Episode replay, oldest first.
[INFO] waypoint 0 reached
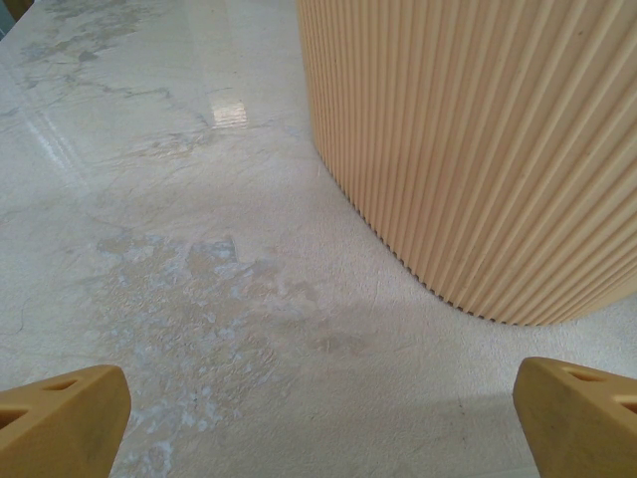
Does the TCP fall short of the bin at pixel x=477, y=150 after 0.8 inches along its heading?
yes
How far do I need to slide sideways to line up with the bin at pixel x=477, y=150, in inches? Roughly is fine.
right: 2 inches
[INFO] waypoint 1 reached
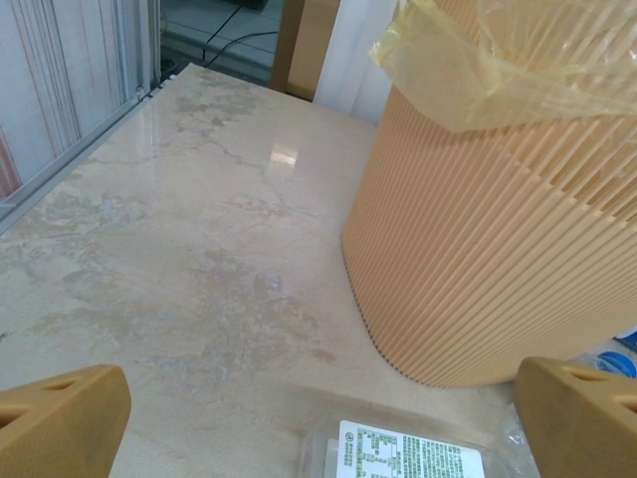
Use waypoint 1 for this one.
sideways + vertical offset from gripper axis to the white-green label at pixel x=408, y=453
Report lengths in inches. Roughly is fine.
right: 2 inches, down: 6 inches
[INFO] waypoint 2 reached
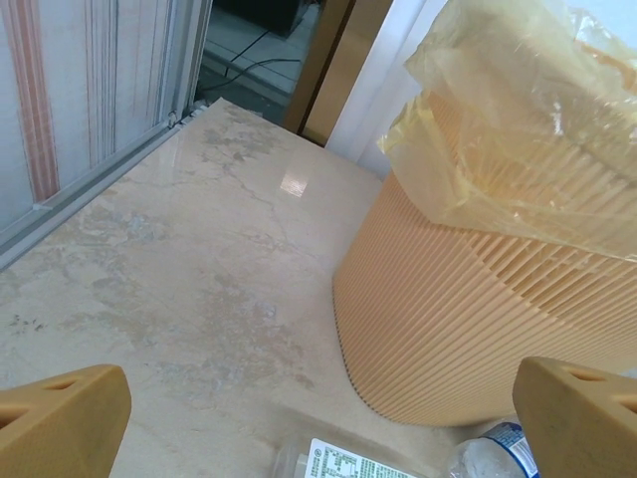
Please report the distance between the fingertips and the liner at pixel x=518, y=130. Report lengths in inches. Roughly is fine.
6 inches
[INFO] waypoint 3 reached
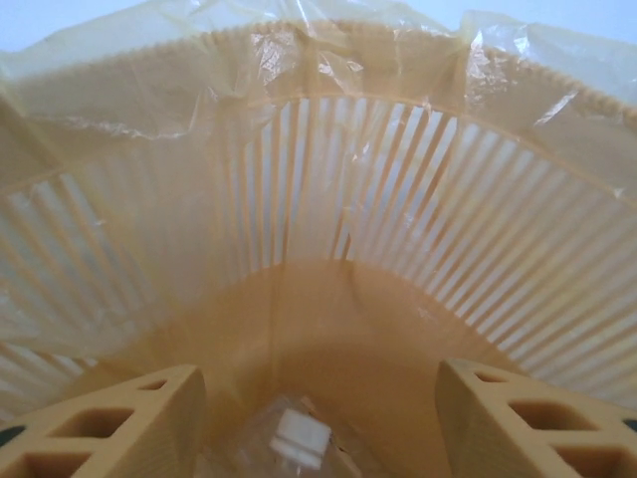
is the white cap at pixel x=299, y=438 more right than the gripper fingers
no
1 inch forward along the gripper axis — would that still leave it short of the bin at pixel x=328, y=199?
yes
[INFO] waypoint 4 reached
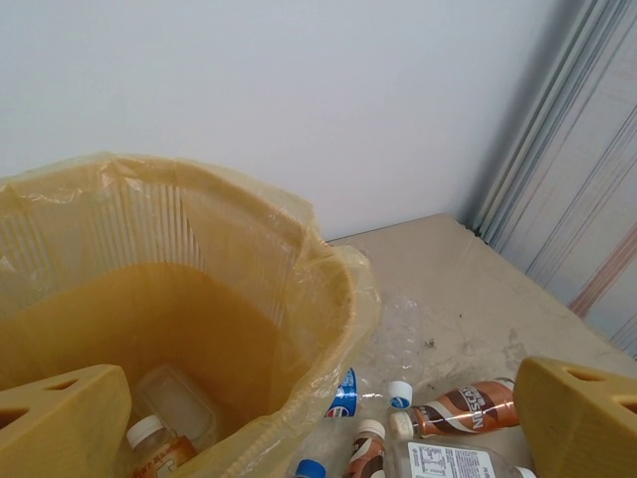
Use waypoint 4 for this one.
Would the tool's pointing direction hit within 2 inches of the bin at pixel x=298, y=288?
no
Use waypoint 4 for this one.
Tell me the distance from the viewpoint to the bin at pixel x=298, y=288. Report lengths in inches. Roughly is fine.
11 inches
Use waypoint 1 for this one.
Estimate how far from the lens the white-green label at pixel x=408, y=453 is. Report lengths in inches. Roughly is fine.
9 inches
